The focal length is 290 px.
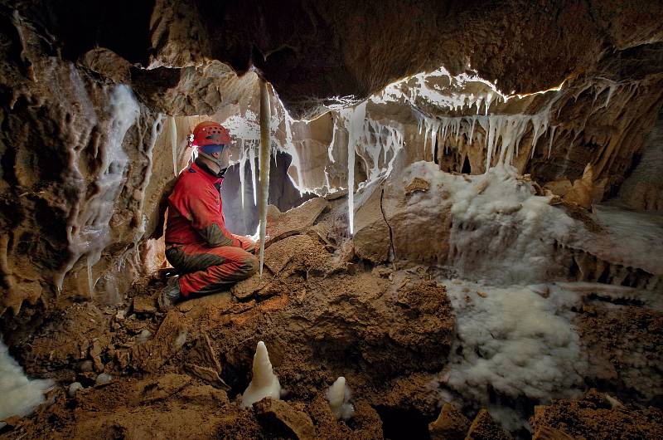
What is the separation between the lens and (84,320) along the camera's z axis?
287 cm

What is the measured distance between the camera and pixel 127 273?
361cm

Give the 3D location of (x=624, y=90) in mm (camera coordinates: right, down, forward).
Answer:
(4122, -1825, 4148)

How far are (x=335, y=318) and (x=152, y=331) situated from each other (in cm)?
179

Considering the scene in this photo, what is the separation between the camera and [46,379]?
2.42 metres

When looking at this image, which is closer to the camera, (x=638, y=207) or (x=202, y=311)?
(x=202, y=311)

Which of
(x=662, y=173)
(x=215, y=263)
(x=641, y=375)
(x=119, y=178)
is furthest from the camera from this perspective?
(x=662, y=173)

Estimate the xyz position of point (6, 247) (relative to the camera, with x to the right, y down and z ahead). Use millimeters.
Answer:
(-2349, 200, 2129)

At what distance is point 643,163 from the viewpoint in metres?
5.00

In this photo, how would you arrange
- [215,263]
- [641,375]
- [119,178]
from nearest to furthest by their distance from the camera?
[641,375]
[119,178]
[215,263]

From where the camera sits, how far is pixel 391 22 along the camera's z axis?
6.39 feet

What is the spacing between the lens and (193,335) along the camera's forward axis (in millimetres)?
2721

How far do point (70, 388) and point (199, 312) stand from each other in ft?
3.47

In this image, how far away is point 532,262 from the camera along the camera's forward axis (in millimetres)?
3166

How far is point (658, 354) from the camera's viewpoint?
2.17 m

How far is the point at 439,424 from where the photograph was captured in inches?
78.2

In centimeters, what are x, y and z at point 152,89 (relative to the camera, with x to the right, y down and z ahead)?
(-155, -113, 255)

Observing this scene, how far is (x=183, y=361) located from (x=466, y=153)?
536cm

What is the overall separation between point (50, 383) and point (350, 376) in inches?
97.0

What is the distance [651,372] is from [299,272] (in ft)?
9.78

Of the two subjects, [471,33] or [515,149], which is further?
[515,149]

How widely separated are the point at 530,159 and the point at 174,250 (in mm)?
5943
